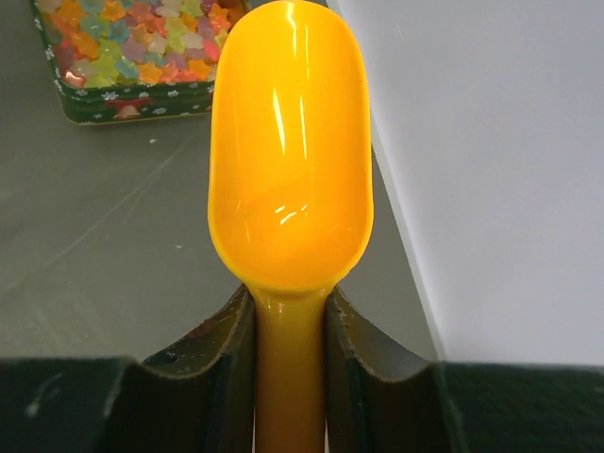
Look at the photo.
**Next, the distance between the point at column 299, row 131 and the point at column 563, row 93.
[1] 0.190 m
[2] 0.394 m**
[2] 0.394 m

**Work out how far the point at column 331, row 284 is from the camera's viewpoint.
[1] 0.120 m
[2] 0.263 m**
[1] 0.120 m

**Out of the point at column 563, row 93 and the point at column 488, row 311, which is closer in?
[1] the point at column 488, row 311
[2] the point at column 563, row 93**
[2] the point at column 563, row 93

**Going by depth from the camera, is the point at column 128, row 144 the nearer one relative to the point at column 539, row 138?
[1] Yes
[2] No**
[1] Yes

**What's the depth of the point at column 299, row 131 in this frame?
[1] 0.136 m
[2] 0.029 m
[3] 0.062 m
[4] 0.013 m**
[1] 0.136 m

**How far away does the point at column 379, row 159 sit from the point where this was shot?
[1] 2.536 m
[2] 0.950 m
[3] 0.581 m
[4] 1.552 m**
[3] 0.581 m

